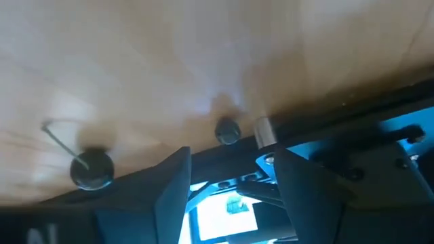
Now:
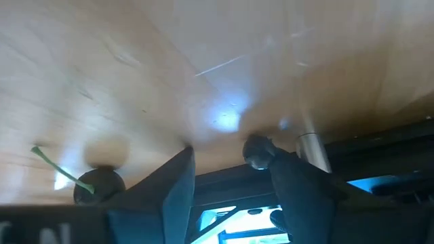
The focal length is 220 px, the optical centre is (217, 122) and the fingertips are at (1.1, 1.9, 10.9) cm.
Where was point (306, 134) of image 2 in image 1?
[261, 118]
